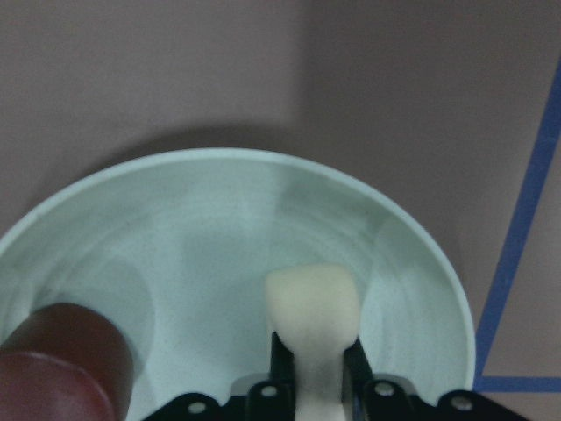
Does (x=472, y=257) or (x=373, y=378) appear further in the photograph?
(x=472, y=257)

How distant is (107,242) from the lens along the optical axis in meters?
0.16

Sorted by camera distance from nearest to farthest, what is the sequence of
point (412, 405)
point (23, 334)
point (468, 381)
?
1. point (412, 405)
2. point (23, 334)
3. point (468, 381)

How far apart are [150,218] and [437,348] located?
0.13 m

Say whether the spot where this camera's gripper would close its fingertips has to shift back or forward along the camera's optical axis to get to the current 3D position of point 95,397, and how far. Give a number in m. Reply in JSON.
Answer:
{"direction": "back", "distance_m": 0.019}

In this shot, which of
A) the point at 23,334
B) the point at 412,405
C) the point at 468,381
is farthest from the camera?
the point at 468,381

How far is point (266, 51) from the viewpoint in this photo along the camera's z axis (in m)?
0.15

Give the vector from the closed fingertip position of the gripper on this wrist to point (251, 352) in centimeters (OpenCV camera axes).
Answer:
(-2.7, 0.6, 2.3)

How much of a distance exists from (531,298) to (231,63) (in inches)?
6.86

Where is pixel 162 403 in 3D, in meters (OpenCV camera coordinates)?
(-0.056, 0.090, 0.188)

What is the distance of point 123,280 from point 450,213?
14.1cm

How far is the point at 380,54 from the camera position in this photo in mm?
152

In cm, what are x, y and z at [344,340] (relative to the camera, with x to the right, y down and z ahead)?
(2.2, 4.7, 14.6)

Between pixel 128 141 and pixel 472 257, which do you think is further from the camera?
pixel 472 257

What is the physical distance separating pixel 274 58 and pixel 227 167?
0.04 meters

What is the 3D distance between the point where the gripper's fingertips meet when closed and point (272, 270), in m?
0.04

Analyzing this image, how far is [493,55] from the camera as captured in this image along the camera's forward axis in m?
0.16

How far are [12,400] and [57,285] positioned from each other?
0.04 metres

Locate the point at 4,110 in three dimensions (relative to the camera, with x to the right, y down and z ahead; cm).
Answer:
(-10.1, -3.6, 14.6)

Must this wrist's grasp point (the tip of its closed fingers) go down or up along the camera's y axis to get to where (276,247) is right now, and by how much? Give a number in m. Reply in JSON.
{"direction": "up", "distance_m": 0.043}

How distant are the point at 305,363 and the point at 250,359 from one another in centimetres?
4.9

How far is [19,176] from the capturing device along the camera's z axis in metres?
0.15

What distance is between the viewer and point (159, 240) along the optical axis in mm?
162

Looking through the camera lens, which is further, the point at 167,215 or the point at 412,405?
the point at 167,215

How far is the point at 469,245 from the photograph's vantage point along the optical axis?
0.595 ft

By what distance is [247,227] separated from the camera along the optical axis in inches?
6.45

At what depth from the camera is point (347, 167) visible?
16.5 centimetres
